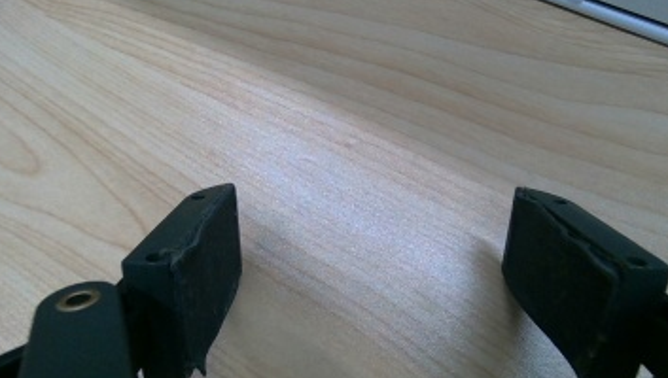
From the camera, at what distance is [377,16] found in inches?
6.01

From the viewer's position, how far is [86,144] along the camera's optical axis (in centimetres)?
12.5

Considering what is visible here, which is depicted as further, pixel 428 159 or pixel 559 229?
pixel 428 159

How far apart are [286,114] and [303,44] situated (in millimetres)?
32

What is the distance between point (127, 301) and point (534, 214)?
74 millimetres

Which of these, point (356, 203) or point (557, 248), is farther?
point (356, 203)

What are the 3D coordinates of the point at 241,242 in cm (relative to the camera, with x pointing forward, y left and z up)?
(11.0, 2.5, -1.4)

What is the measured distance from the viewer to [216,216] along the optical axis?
0.262 ft

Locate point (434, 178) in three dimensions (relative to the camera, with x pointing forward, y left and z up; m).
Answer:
(0.117, -0.029, 0.003)

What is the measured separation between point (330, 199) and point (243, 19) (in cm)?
8.1

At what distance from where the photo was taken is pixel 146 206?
0.114m

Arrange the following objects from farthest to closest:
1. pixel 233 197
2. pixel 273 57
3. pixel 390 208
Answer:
pixel 273 57 → pixel 390 208 → pixel 233 197

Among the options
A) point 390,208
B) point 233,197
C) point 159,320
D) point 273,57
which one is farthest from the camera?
point 273,57

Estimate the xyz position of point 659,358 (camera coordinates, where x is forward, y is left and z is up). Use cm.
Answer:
(6.0, -4.9, -2.6)

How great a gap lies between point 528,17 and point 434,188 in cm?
8.4

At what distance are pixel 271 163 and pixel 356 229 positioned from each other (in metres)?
0.032

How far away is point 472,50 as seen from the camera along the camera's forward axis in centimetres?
14.3

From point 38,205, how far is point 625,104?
179 mm

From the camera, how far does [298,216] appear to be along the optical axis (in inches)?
4.41

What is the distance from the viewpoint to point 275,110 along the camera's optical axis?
131 millimetres

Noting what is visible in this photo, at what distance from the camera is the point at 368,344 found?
9.5 centimetres

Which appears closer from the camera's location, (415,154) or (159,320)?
(159,320)

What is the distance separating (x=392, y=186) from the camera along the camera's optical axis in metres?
0.116
